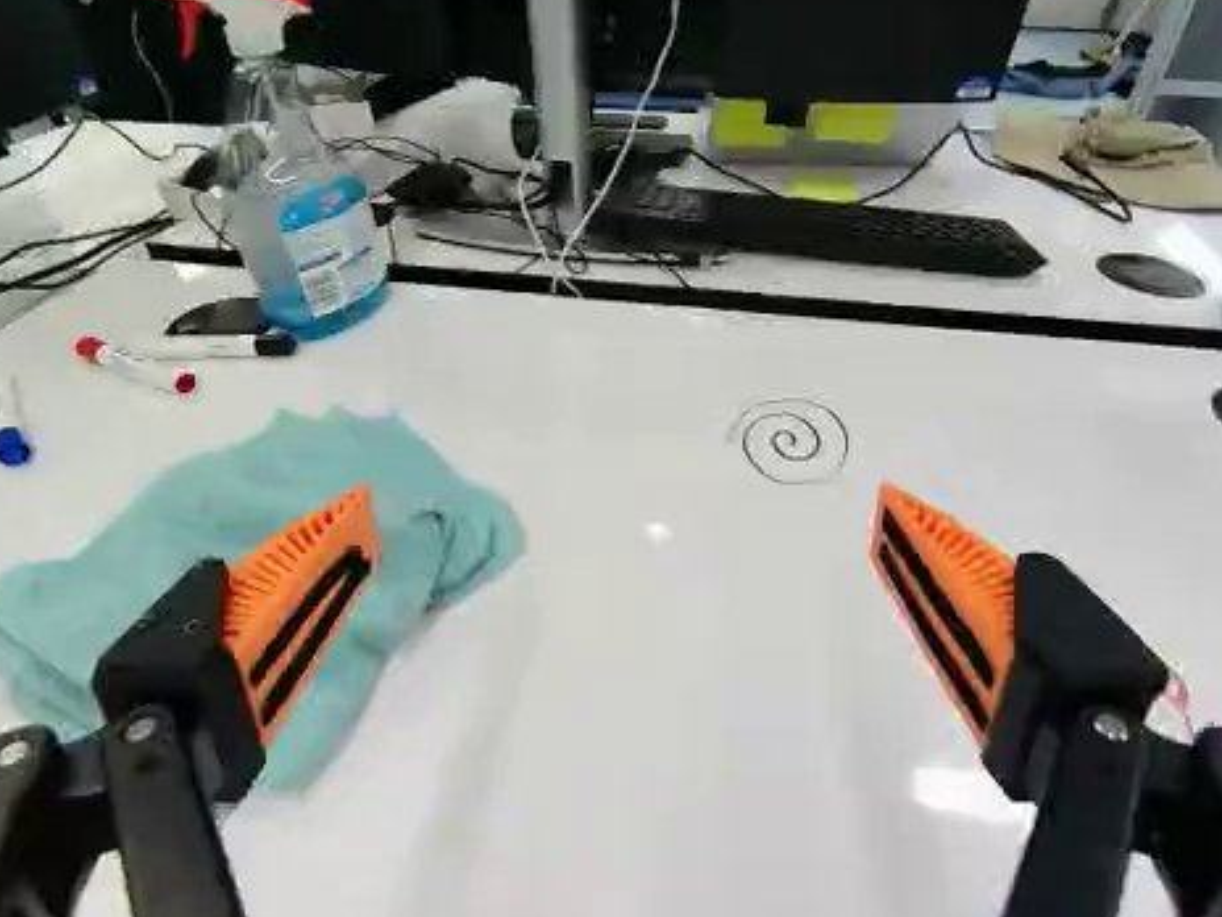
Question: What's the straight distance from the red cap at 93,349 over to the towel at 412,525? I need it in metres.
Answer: 0.370 metres.

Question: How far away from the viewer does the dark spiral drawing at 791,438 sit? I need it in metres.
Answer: 0.427 metres.

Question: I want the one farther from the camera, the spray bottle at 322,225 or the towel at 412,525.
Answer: The spray bottle.

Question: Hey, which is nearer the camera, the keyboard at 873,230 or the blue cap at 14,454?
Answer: The blue cap.

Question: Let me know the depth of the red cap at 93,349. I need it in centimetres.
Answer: 48.4 centimetres.

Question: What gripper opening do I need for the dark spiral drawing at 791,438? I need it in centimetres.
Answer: 7.5 centimetres.

